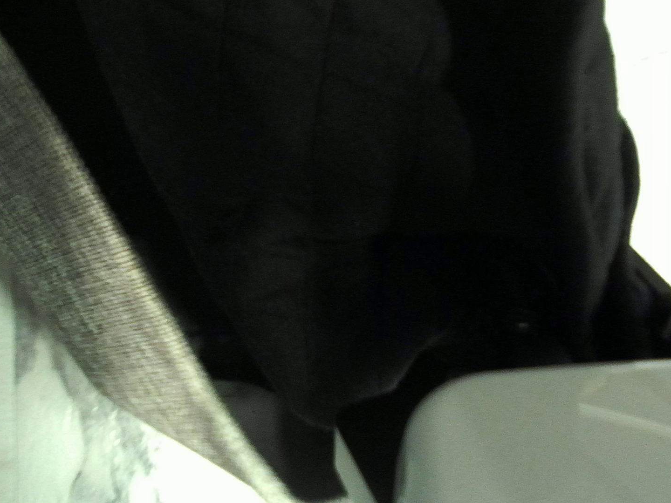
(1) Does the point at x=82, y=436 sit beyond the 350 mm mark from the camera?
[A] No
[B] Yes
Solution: [A] No
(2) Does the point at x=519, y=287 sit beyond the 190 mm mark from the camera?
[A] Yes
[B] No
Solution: [B] No
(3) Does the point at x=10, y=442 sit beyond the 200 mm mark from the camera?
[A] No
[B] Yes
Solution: [B] Yes
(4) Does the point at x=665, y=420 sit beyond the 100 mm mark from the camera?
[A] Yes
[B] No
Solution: [B] No
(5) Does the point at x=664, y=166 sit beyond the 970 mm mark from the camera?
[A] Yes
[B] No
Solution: [B] No
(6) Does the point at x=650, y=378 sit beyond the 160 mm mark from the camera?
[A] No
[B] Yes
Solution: [A] No
